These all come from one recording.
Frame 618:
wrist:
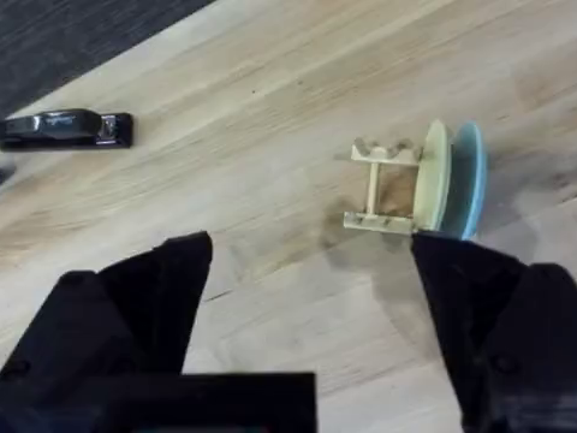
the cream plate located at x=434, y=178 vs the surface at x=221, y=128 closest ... the cream plate located at x=434, y=178
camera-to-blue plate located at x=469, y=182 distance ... 12.5 inches
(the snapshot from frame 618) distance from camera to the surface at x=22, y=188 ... 22.3 inches
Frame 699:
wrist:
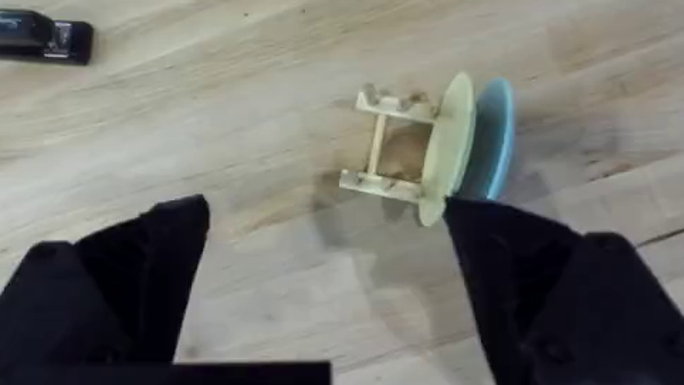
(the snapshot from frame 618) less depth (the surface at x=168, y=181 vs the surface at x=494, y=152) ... the surface at x=494, y=152
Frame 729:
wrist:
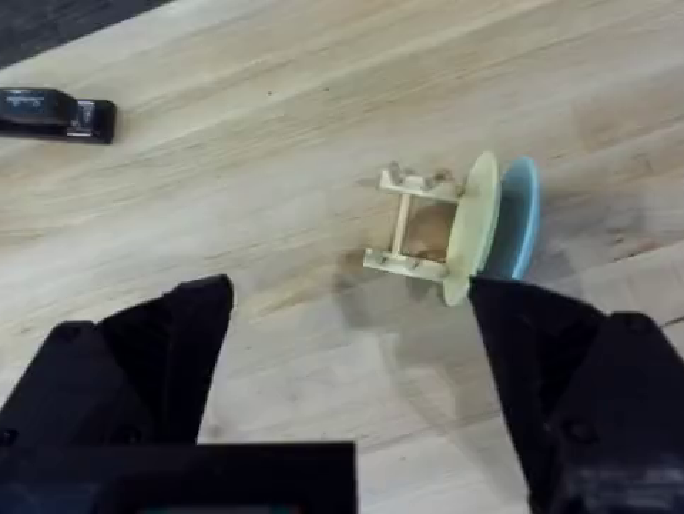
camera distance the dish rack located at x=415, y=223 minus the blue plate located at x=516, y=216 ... 4.3 inches
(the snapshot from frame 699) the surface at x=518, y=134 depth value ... 17.3 inches
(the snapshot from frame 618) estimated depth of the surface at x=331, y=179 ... 18.0 inches
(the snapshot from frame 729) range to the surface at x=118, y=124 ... 19.7 inches
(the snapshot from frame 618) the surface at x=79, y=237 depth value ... 21.2 inches
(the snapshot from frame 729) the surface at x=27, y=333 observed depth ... 19.6 inches
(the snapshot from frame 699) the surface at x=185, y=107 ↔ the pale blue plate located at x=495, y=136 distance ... 11.1 inches
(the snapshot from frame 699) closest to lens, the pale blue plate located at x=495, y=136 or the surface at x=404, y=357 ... the pale blue plate located at x=495, y=136
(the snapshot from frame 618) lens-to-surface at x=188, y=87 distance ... 20.1 inches
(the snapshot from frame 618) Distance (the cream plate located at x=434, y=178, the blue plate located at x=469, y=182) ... 1.5 inches
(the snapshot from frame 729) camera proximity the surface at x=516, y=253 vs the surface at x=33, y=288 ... the surface at x=516, y=253
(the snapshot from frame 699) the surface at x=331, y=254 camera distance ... 17.8 inches
